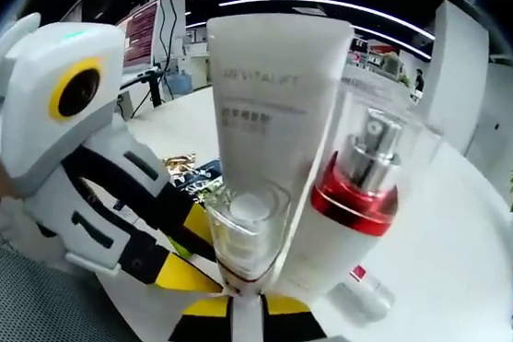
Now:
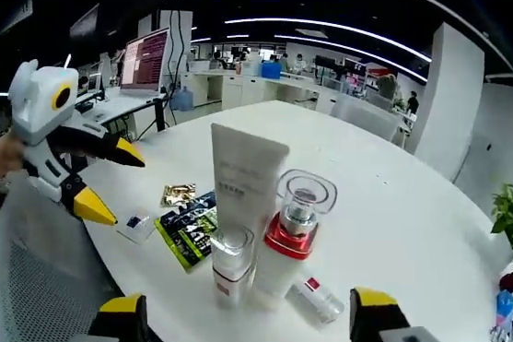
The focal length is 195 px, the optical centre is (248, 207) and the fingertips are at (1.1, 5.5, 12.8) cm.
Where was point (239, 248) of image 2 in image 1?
[263, 221]
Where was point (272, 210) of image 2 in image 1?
[324, 144]
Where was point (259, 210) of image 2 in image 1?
[298, 147]
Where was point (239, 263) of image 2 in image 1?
[261, 249]
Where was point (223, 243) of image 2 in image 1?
[232, 215]
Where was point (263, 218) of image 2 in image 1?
[306, 164]
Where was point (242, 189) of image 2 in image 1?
[266, 112]
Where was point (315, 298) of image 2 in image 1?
[361, 290]
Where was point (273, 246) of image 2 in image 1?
[328, 210]
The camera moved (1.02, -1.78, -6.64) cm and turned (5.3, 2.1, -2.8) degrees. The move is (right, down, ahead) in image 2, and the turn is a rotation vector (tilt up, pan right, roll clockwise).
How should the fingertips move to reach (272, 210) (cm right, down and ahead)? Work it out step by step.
In image 1: (324, 144)
Lens distortion: too large to triangulate
Estimated depth ≈ 14.0 cm
Right of the camera = (x − centre x) × depth / focal length = (272 − 248) × 14.0 / 195 = 1.7 cm
Down from the camera = (y − centre y) × depth / focal length = (210 − 207) × 14.0 / 195 = 0.2 cm
Offset = (right, down, depth) − fingertips = (1.7, 0.2, 14.0) − (1.1, 5.5, 12.8) = (0.6, -5.3, 1.2) cm
Between the fingers? no
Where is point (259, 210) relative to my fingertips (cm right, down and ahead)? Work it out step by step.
In image 1: (298, 147)
Lens distortion: small
Corrected for the turn = (298, 147) rotated by (-5.3, -2.1, 2.8) degrees = (292, 169)
Disparity in y = 169 − 210 = -41 px
Pixels from centre = 169 − 207 = -38 px
Depth = (focal length × move down − pixels from centre × move ahead) / disparity = (195 × (-1.78) − (-38) × (-6.64)) / (-41) = (-347.1 − 252.32) / (-41) = -599.42 / (-41) = 14.6 cm
Right of the camera = (x − centre x) × depth / focal length = (259 − 248) × 14.6 / 195 = 0.8 cm
Down from the camera = (y − centre y) × depth / focal length = (210 − 207) × 14.6 / 195 = 0.2 cm
Offset = (right, down, depth) − fingertips = (0.8, 0.2, 14.6) − (1.1, 5.5, 12.8) = (-0.3, -5.3, 1.8) cm
Between the fingers? no
